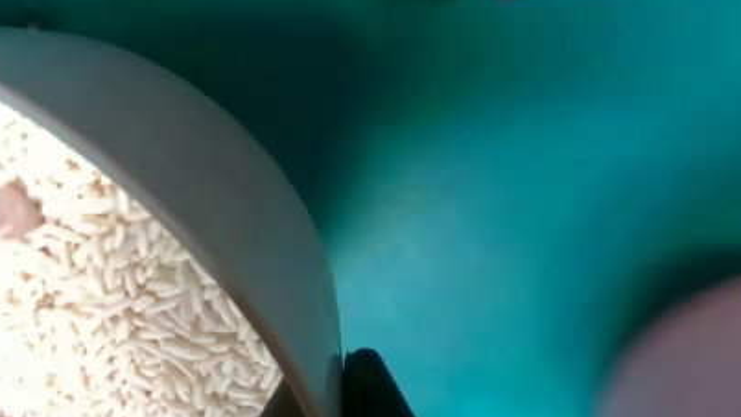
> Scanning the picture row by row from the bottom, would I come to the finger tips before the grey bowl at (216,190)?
Yes.
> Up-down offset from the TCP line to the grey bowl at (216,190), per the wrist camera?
Up by 35 mm.
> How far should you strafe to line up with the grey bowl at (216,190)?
Left by 15 mm.
